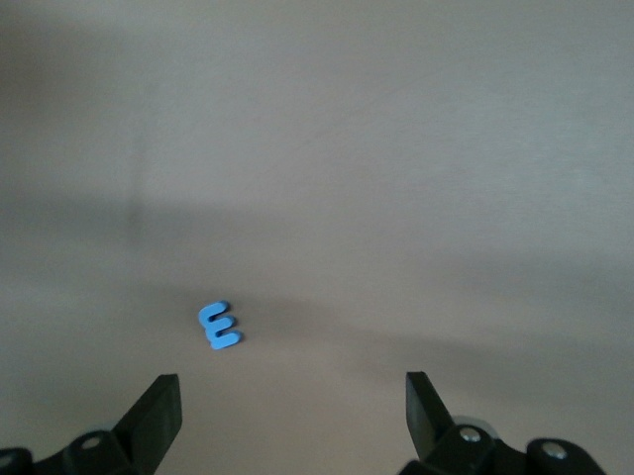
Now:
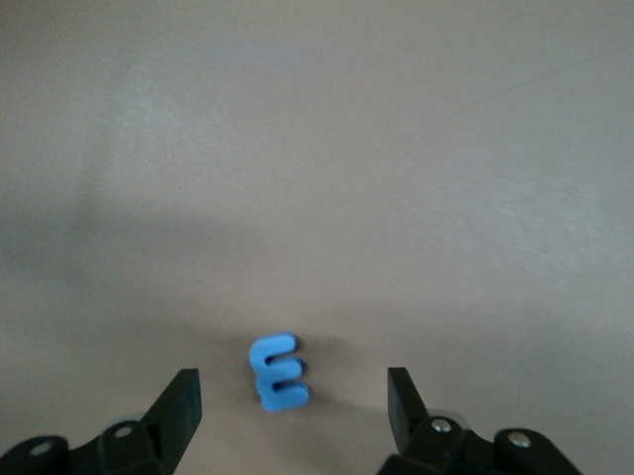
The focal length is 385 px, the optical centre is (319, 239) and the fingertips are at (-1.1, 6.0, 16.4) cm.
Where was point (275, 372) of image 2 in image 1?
[217, 325]
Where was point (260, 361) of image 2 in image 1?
[206, 319]
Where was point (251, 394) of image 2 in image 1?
[205, 340]
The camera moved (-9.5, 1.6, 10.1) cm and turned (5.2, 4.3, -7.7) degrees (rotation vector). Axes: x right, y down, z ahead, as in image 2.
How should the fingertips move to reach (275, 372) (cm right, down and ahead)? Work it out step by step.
Match in image 1: (217, 325)
Lens distortion: small
Corrected for the turn = (217, 325) rotated by (-5.2, -4.3, 7.7) degrees = (169, 348)
Parallax in x = 169 - 275 = -106 px
Pixels from centre = 169 - 319 = -150 px
Depth = (focal length × move right - pixels from centre × move ahead) / parallax = (385 × (-9.5) - (-150) × 10.1) / (-106) = (-3657.5 - (-1515)) / (-106) = -2142.5 / (-106) = 20.2 cm
Right of the camera = (x - centre x) × depth / focal length = (275 - 319) × 20.2 / 385 = -2.3 cm
Down from the camera = (y - centre y) × depth / focal length = (372 - 239) × 20.2 / 385 = 7.0 cm
From the fingertips = (right, down, depth) - fingertips = (-2.3, 7.0, 20.2) - (-1.1, 6.0, 16.4) = (-1.2, 1.0, 3.8) cm
Between the fingers? no
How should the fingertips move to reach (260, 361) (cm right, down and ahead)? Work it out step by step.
Match in image 1: (206, 319)
Lens distortion: small
Corrected for the turn = (206, 319) rotated by (-5.2, -4.3, 7.7) degrees = (158, 340)
Parallax in x = 158 - 260 = -102 px
Pixels from centre = 158 - 319 = -161 px
Depth = (focal length × move right - pixels from centre × move ahead) / parallax = (385 × (-9.5) - (-161) × 10.1) / (-102) = (-3657.5 - (-1626.1)) / (-102) = -2031.4 / (-102) = 19.9 cm
Right of the camera = (x - centre x) × depth / focal length = (260 - 319) × 19.9 / 385 = -3.0 cm
Down from the camera = (y - centre y) × depth / focal length = (361 - 239) × 19.9 / 385 = 6.3 cm
From the fingertips = (right, down, depth) - fingertips = (-3.0, 6.3, 19.9) - (-1.1, 6.0, 16.4) = (-1.9, 0.3, 3.5) cm
Between the fingers? no
